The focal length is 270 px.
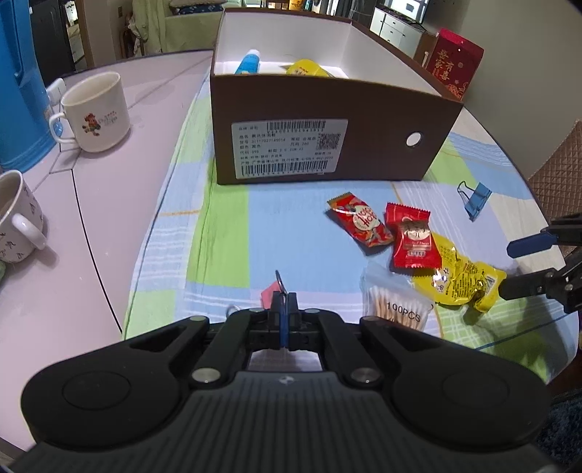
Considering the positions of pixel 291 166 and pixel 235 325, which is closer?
pixel 235 325

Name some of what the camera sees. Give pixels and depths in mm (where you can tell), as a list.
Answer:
- yellow snack packet (462,276): 225 mm
- brown cardboard box (327,108): 208 mm
- blue tube (249,61): 399 mm
- blue binder clip (475,198): 285 mm
- pink binder clip (268,294)

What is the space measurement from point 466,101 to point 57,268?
10.478 feet

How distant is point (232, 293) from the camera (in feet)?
0.678

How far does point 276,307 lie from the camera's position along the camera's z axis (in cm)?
12.4

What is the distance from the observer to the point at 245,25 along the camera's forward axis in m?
0.382

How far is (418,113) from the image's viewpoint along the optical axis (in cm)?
22.2

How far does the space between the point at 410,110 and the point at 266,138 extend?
0.138 meters

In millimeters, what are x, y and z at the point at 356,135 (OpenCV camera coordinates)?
(65, -90, 237)

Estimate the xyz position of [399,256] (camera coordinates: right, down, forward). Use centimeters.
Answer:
(10.0, 2.2, 22.5)

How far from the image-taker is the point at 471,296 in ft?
0.689

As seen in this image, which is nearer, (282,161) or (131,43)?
(282,161)

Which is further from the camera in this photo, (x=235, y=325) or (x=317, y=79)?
(x=317, y=79)

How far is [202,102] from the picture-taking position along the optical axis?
35.4cm

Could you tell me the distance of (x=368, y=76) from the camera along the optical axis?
388 millimetres

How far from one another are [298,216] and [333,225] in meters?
0.035

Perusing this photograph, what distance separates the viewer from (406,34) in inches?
94.33

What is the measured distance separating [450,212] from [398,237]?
11.7 centimetres
